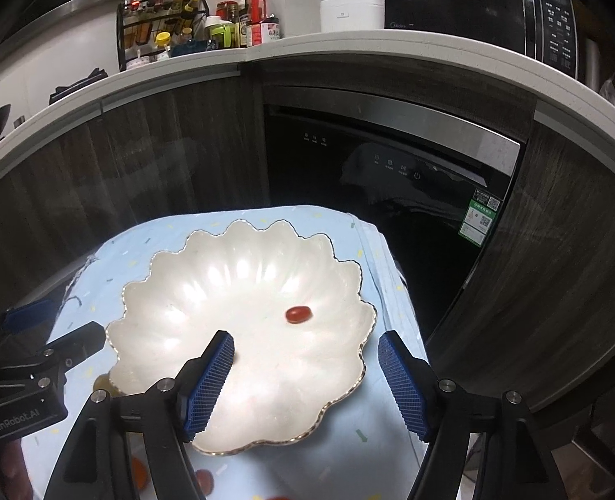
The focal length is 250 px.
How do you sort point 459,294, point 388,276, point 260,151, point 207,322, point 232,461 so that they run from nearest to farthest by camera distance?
point 232,461 < point 207,322 < point 388,276 < point 459,294 < point 260,151

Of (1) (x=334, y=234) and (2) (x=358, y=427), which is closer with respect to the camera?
(2) (x=358, y=427)

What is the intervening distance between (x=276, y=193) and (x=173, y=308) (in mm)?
526

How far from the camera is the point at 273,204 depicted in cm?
78.5

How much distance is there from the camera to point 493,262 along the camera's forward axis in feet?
1.057

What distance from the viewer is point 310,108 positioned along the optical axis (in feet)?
1.580

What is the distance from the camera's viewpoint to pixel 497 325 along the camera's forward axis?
0.347 meters

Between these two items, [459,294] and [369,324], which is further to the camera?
[459,294]

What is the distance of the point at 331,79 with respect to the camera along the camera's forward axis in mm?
405

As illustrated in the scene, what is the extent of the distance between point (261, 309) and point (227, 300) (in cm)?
5.1

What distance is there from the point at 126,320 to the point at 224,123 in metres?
0.557

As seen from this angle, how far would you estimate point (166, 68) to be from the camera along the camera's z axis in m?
0.390

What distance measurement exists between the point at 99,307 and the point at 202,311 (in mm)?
200

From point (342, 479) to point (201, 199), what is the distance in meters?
0.708

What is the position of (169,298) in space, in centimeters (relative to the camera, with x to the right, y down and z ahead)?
(-18.2, 6.2, 29.6)

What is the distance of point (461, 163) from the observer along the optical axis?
306 millimetres

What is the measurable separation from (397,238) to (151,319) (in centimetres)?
44.0

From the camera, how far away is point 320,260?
1.000 ft

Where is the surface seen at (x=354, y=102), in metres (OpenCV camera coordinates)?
(0.085, -0.266, 0.394)

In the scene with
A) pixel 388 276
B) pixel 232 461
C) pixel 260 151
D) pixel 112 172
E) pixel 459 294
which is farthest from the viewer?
pixel 260 151

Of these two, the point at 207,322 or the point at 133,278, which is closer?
the point at 207,322

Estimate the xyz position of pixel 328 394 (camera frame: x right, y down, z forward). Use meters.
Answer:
(0.018, 0.121, 0.188)
